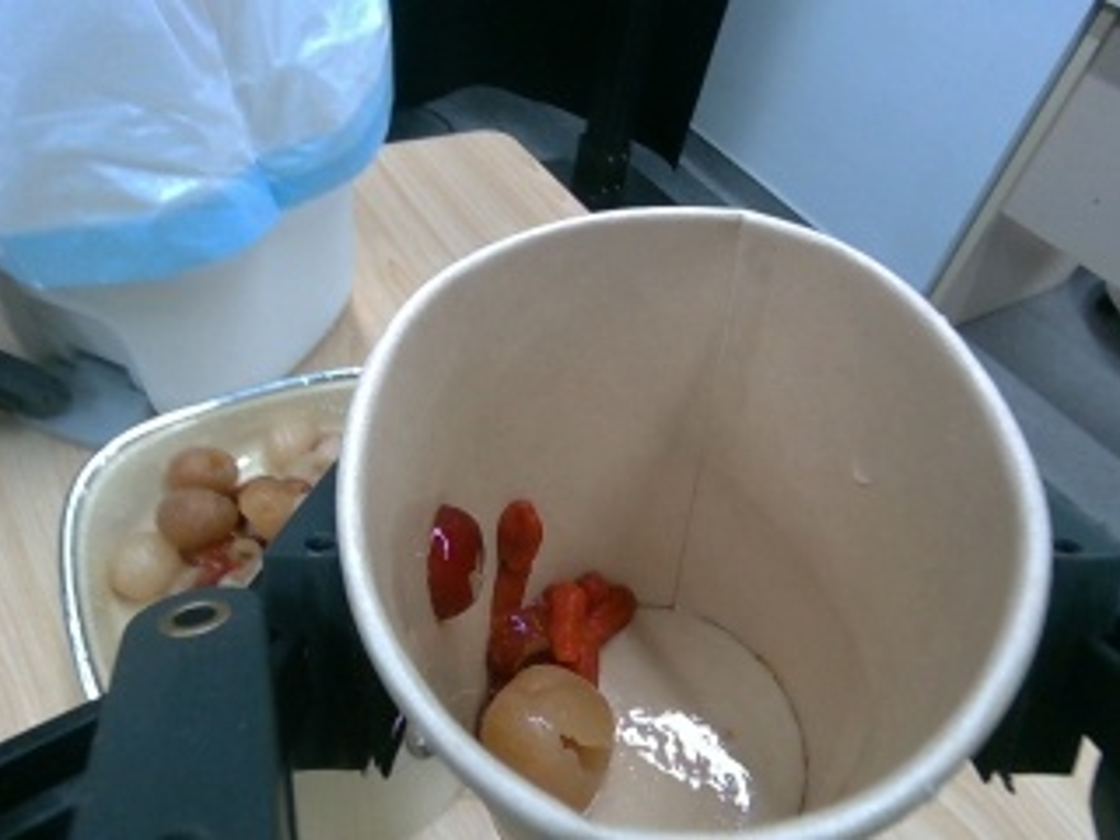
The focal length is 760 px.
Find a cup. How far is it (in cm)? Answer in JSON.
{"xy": [687, 526], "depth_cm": 15.1}
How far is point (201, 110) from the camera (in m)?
0.29
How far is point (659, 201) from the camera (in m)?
1.83
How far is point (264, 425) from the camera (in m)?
0.29
